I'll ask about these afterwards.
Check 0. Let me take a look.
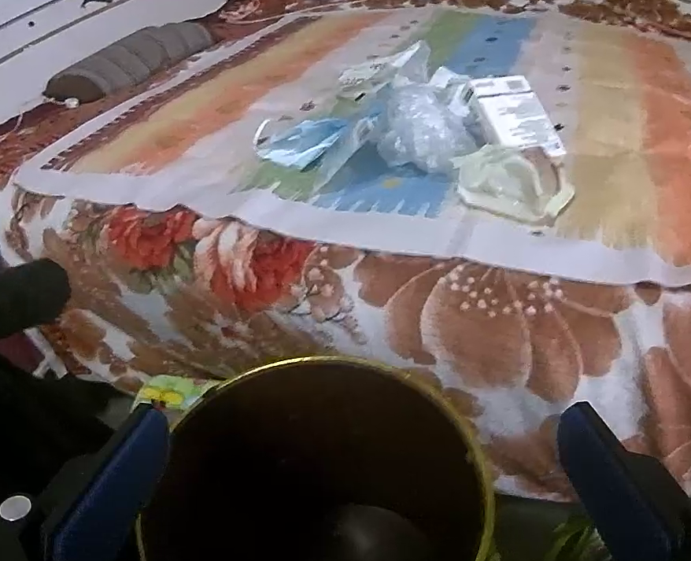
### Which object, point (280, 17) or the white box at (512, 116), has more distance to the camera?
point (280, 17)

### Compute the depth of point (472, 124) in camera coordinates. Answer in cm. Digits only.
44.8

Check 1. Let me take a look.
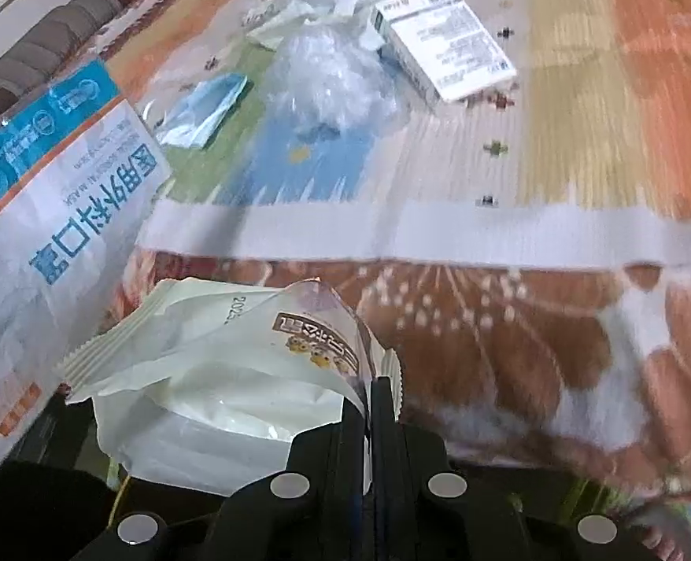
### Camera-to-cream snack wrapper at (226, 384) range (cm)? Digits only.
11.6

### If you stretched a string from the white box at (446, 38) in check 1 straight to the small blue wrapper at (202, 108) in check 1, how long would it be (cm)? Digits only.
22.8

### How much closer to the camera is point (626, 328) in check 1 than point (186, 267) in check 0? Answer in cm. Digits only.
22.9

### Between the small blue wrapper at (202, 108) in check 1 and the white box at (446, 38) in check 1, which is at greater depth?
small blue wrapper

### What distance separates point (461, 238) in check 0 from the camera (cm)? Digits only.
36.6

